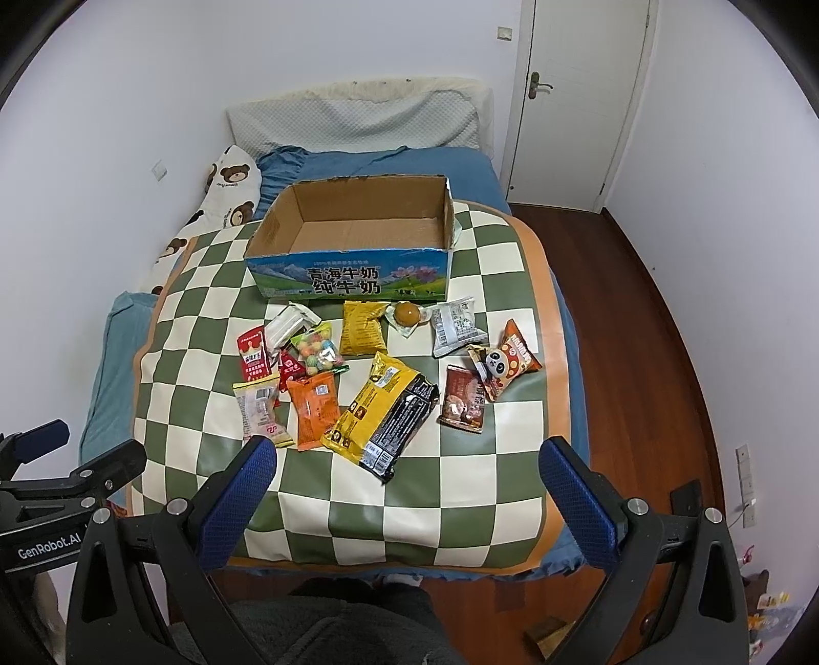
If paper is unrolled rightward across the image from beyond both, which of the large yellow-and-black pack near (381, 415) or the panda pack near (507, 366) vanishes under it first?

the large yellow-and-black pack

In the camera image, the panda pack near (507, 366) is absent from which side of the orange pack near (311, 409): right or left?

left

